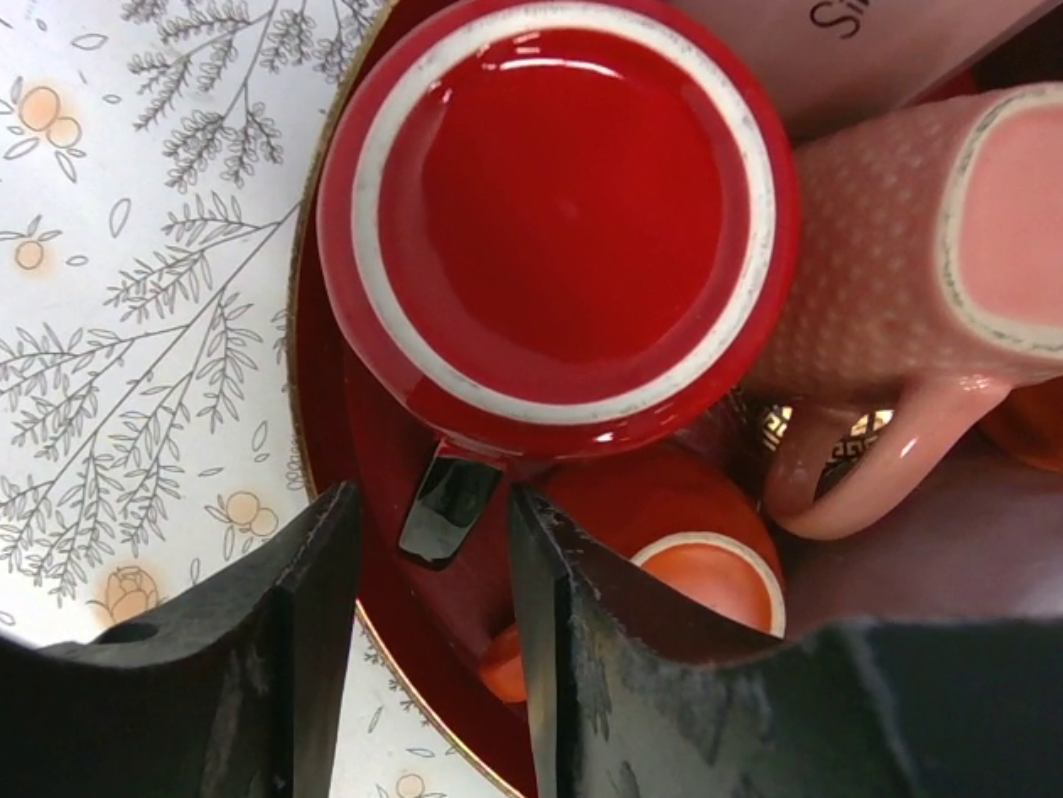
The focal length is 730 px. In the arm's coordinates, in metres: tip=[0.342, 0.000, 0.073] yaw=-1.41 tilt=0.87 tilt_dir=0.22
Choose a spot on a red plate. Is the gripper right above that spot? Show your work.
Red plate: at (365, 429)
Where the gripper would land: (451, 470)
Error right in the picture ~ -0.024 m
Error up in the picture ~ 0.012 m
Picture right, in the arm's axes = (cos(yaw), sin(yaw)) = (cos(-1.41), sin(-1.41)) = (0.160, -0.987)
Picture up, in the arm's axes = (-sin(yaw), cos(yaw)) = (0.987, 0.160)
Move = error right * picture right + error up * picture up = -0.024 * (0.160, -0.987) + 0.012 * (0.987, 0.160) = (0.008, 0.026) m
Target = tip + move = (0.342, 0.000) + (0.008, 0.026) = (0.350, 0.026) m
Distance to move = sqrt(0.008**2 + 0.026**2) = 0.027 m
Lined up (within 0.02 m)? 0.027 >= 0.02, so no
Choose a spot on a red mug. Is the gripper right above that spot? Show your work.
Red mug: at (555, 216)
Where the gripper would land: (451, 470)
Error right in the picture ~ 0.022 m
Error up in the picture ~ 0.050 m
Picture right, in the arm's axes = (cos(yaw), sin(yaw)) = (cos(-1.41), sin(-1.41)) = (0.160, -0.987)
Picture up, in the arm's axes = (-sin(yaw), cos(yaw)) = (0.987, 0.160)
Move = error right * picture right + error up * picture up = 0.022 * (0.160, -0.987) + 0.050 * (0.987, 0.160) = (0.053, -0.014) m
Target = tip + move = (0.342, 0.000) + (0.053, -0.014) = (0.395, -0.014) m
Distance to move = sqrt(0.053**2 + (-0.014)**2) = 0.055 m
Lined up (within 0.02 m)? 0.055 >= 0.02, so no
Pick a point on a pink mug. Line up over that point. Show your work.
Pink mug: at (898, 250)
Where the gripper would land: (451, 470)
Error right in the picture ~ 0.081 m
Error up in the picture ~ 0.046 m
Picture right, in the arm's axes = (cos(yaw), sin(yaw)) = (cos(-1.41), sin(-1.41)) = (0.160, -0.987)
Picture up, in the arm's axes = (-sin(yaw), cos(yaw)) = (0.987, 0.160)
Move = error right * picture right + error up * picture up = 0.081 * (0.160, -0.987) + 0.046 * (0.987, 0.160) = (0.058, -0.073) m
Target = tip + move = (0.342, 0.000) + (0.058, -0.073) = (0.400, -0.073) m
Distance to move = sqrt(0.058**2 + (-0.073)**2) = 0.093 m
Already lined up (within 0.02 m)? 0.093 >= 0.02, so no
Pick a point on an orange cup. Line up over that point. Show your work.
Orange cup: at (658, 520)
Where the gripper would land: (451, 470)
Error right in the picture ~ 0.048 m
Error up in the picture ~ -0.006 m
Picture right, in the arm's axes = (cos(yaw), sin(yaw)) = (cos(-1.41), sin(-1.41)) = (0.160, -0.987)
Picture up, in the arm's axes = (-sin(yaw), cos(yaw)) = (0.987, 0.160)
Move = error right * picture right + error up * picture up = 0.048 * (0.160, -0.987) + (-0.006) * (0.987, 0.160) = (0.002, -0.048) m
Target = tip + move = (0.342, 0.000) + (0.002, -0.048) = (0.344, -0.048) m
Distance to move = sqrt(0.002**2 + (-0.048)**2) = 0.048 m
Already lined up (within 0.02 m)? 0.048 >= 0.02, so no
